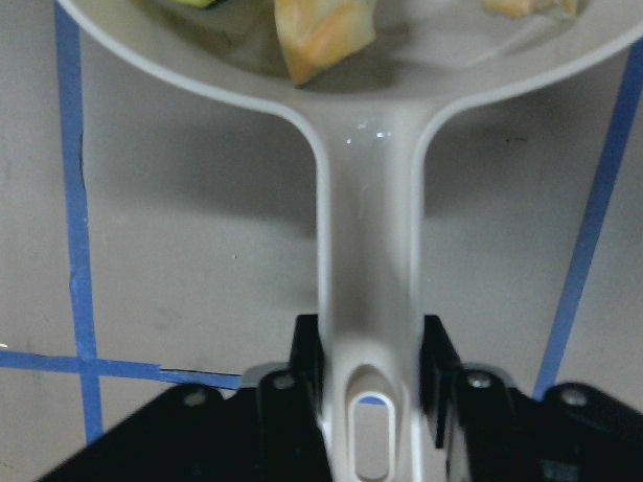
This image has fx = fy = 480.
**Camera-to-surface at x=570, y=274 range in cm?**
Approx. 22.6 cm.

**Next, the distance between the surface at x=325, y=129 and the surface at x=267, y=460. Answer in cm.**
Approx. 10.0 cm.

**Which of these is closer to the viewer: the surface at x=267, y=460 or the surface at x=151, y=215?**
The surface at x=267, y=460.

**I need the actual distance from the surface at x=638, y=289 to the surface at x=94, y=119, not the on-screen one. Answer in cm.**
Approx. 26.2 cm.

